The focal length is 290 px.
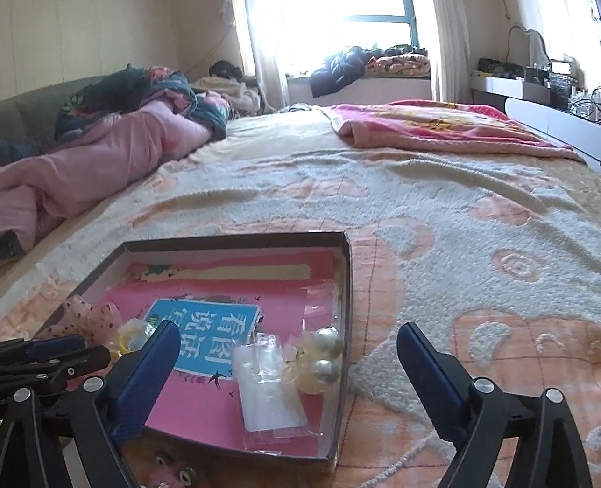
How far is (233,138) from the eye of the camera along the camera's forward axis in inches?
42.60

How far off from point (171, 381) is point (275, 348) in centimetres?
9.1

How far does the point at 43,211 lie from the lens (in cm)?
54.3

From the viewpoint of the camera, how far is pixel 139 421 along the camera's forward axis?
6.6cm

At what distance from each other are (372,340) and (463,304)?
0.310ft

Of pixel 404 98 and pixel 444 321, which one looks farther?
pixel 404 98

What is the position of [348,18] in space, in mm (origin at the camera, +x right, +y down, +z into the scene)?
(560, -2474, 2404)

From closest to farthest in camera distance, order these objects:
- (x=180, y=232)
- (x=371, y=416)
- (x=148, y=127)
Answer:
(x=371, y=416), (x=180, y=232), (x=148, y=127)

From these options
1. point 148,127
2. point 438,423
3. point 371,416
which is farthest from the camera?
point 148,127

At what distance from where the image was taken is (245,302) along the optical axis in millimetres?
270

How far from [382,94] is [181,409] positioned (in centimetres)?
277.5

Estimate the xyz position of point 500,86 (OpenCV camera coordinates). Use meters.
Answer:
(1.638, -1.280, 1.637)

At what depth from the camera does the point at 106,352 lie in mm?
162

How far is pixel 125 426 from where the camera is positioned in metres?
0.06

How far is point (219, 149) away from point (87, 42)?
1657mm

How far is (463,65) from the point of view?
1966 millimetres

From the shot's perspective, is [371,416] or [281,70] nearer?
[371,416]

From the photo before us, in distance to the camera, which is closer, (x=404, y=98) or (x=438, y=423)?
(x=438, y=423)

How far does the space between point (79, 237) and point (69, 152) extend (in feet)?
1.01

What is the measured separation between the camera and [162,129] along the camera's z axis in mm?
780

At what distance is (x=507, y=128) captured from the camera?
0.74 meters

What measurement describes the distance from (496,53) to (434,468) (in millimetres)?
3229

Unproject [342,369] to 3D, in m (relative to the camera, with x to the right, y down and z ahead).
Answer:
(0.026, 0.077, 0.163)
